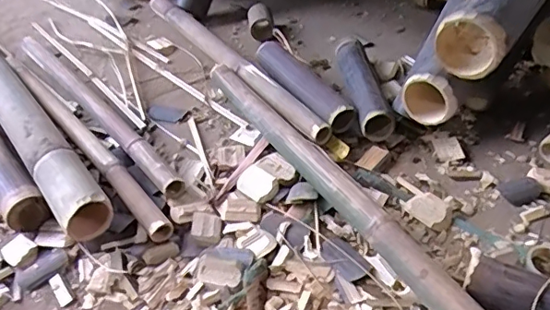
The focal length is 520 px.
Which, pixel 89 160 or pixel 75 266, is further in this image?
pixel 89 160

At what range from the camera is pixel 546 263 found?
2.096 ft

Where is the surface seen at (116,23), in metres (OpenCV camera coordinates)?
(-0.363, -0.302, 1.187)

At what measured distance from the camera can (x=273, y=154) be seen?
2.678 ft

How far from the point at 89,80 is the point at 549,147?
0.82 metres

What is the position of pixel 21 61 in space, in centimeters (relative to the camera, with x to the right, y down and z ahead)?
(-53.2, -19.7, 108.6)

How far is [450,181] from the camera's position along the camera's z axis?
0.77m

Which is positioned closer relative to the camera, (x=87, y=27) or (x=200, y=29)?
(x=200, y=29)

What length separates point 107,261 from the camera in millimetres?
692

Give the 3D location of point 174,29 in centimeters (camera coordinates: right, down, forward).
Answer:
(-21.5, -26.9, 111.1)

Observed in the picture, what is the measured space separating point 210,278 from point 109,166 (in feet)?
0.81

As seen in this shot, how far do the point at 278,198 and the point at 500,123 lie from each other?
0.39 meters

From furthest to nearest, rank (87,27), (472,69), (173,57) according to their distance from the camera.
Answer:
1. (87,27)
2. (173,57)
3. (472,69)

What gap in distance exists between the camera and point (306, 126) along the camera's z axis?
81.4 cm

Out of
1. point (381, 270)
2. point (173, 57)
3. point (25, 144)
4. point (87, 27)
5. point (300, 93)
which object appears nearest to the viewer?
point (381, 270)

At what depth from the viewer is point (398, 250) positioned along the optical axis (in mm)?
622

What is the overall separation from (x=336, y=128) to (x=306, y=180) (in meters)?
0.13

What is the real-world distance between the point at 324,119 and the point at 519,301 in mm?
385

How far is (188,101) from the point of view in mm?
943

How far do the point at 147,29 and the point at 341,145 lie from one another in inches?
23.77

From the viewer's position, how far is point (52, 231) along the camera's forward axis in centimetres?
74.1

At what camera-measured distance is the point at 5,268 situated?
70.0cm

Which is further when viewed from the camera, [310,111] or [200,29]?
[200,29]
